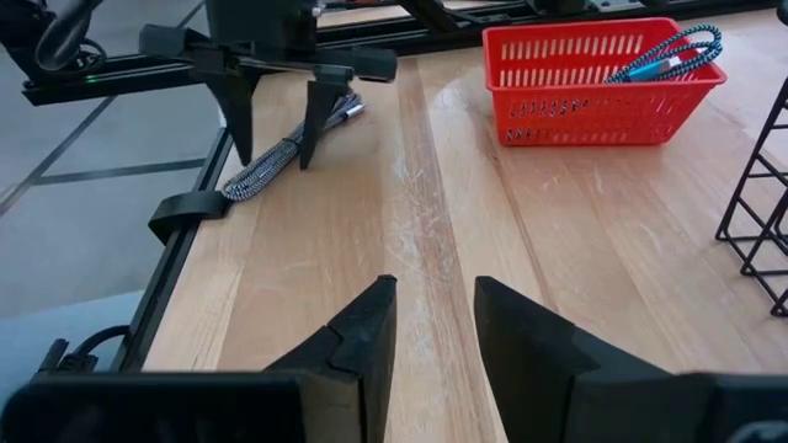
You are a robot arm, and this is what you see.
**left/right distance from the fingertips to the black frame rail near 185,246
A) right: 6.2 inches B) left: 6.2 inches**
B)

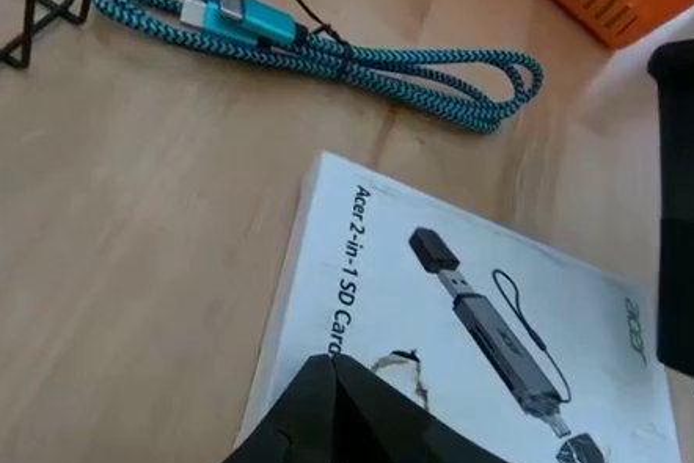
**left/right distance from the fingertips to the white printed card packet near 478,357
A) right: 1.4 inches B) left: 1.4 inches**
A)

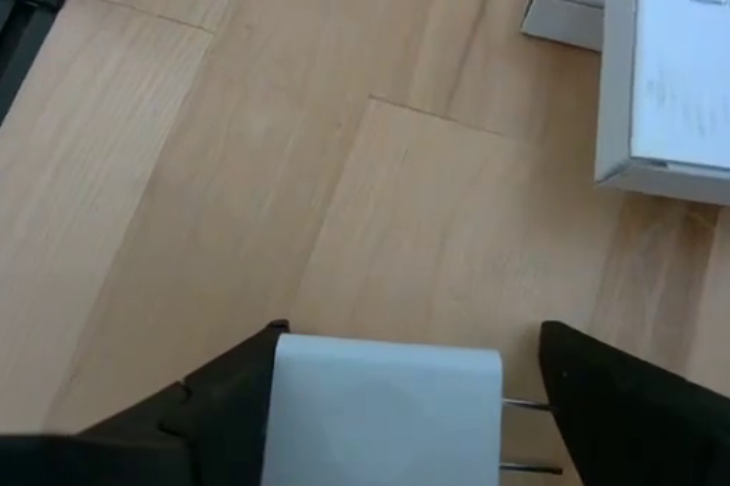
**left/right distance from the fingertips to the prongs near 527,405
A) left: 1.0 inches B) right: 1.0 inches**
B)

